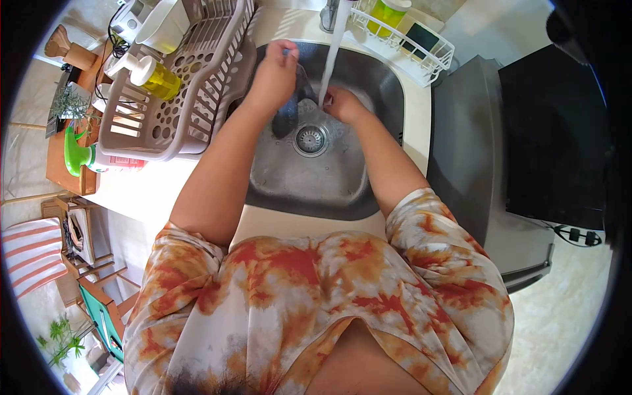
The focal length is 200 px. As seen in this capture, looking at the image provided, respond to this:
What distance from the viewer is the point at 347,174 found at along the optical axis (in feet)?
1.956

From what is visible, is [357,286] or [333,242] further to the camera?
[333,242]

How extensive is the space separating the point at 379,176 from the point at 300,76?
22.0 cm

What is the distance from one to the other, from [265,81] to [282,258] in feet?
0.736

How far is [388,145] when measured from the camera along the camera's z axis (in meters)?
0.348

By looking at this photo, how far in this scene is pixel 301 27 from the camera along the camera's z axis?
0.348 metres

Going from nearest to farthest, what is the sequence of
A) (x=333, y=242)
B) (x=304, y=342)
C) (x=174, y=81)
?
(x=304, y=342)
(x=333, y=242)
(x=174, y=81)

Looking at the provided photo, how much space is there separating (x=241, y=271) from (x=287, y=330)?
76 millimetres

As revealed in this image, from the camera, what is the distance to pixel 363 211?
517 mm

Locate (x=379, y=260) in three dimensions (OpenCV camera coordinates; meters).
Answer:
(0.078, 0.070, 0.211)

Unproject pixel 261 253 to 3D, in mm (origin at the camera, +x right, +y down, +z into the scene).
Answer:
(-53, 60, 209)

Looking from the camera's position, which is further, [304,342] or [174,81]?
[174,81]

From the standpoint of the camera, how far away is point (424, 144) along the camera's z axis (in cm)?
38.0

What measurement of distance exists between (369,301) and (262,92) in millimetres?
277

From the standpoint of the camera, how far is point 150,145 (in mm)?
327

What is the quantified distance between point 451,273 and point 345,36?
48.3cm

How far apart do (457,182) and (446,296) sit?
29.6 cm

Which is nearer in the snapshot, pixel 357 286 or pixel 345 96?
pixel 357 286

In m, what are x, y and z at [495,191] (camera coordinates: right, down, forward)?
(0.308, -0.010, 0.231)

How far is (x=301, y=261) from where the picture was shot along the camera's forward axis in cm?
21.9

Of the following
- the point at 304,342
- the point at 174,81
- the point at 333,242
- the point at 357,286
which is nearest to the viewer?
the point at 304,342

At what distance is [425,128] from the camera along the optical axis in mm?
379

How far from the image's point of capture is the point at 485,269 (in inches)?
6.03
